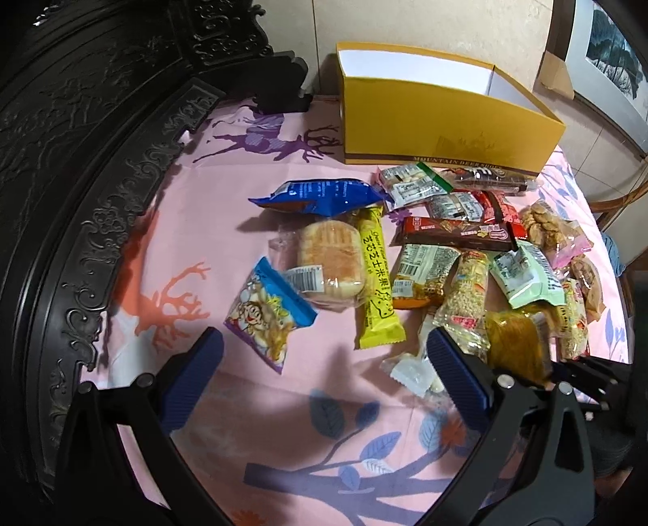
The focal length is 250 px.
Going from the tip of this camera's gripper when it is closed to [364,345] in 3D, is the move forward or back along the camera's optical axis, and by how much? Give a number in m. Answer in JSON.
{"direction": "forward", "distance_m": 0.056}

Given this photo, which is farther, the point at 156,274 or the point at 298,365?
the point at 156,274

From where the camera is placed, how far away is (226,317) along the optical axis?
20.7 centimetres

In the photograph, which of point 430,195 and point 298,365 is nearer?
point 298,365

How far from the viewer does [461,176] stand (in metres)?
0.243

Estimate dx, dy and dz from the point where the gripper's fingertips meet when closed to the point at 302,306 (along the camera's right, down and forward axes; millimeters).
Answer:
(-15, 0, 45)

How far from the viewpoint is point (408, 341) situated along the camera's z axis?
191mm

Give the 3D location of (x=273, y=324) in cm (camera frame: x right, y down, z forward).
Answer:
(-3.8, 5.0, 18.0)

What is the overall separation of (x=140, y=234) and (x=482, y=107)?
450 millimetres

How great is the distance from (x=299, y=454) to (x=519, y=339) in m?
0.190

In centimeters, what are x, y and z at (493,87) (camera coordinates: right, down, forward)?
(34.0, -34.1, 32.1)

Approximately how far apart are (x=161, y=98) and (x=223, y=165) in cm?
15.2

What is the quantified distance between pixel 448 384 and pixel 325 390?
0.383 feet

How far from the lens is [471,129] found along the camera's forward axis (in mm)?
231

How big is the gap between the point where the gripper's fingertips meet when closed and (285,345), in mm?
62

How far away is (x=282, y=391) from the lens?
0.178 metres

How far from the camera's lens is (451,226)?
0.217 metres

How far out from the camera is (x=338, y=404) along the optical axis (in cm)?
17.1

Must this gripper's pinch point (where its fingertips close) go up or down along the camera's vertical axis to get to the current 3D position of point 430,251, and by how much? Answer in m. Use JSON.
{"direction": "up", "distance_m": 0.041}

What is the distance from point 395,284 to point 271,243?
127mm

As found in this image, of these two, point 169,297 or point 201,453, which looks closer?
point 201,453

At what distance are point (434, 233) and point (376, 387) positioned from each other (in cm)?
14.9

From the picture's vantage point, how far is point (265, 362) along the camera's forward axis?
19.1 centimetres

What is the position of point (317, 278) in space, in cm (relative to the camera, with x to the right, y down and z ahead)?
(-0.4, 1.6, 18.2)

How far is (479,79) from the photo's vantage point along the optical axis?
1.065 ft
